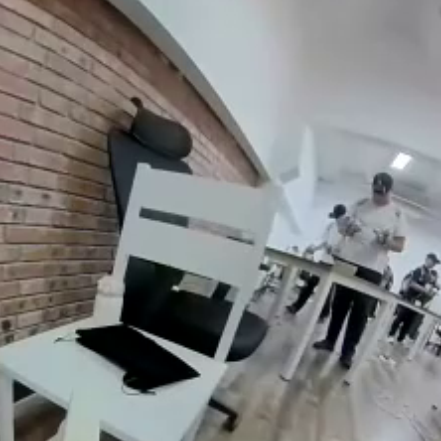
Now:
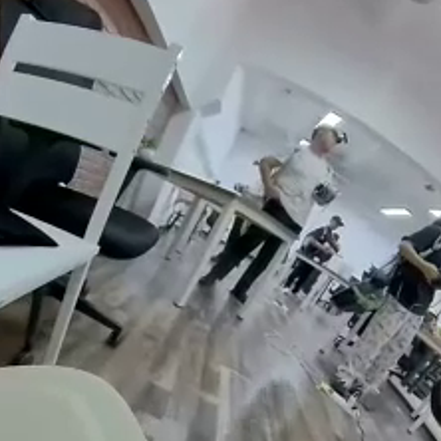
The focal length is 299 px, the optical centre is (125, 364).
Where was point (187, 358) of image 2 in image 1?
[300, 436]
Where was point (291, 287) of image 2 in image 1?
[395, 334]
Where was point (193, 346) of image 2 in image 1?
[304, 422]
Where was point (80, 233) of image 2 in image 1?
[211, 353]
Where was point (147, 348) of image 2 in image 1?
[262, 429]
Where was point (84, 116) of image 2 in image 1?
[207, 257]
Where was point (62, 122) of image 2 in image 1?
[189, 262]
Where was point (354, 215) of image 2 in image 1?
out of view
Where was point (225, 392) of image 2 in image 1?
out of view
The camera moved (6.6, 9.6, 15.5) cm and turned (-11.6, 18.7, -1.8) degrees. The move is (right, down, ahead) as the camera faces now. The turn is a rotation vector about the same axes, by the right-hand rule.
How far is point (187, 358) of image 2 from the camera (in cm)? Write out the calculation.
Same point in image 1: (300, 436)
Lens distortion: too large to triangulate
Depth by eye ≈ 131.2 cm
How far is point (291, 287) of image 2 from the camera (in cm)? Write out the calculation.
Same point in image 1: (395, 334)
Lens distortion: too large to triangulate
Depth by eye ≈ 477.2 cm
